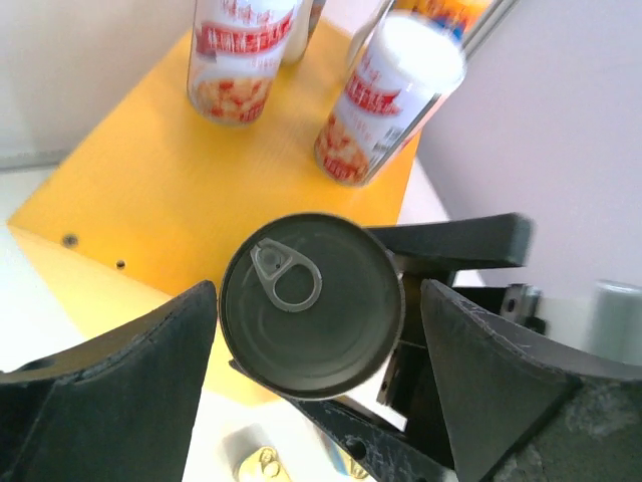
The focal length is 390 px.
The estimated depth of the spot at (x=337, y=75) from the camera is 39.6 cm.
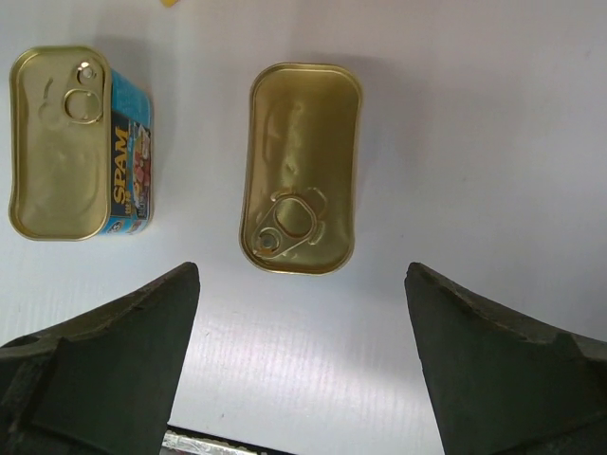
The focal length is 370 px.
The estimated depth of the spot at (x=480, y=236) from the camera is 21.7 cm.
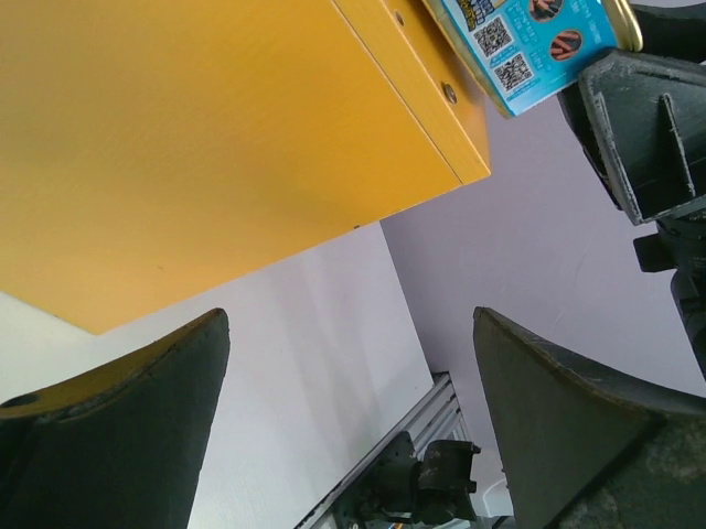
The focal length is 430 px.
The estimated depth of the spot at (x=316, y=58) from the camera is 14.4 cm.
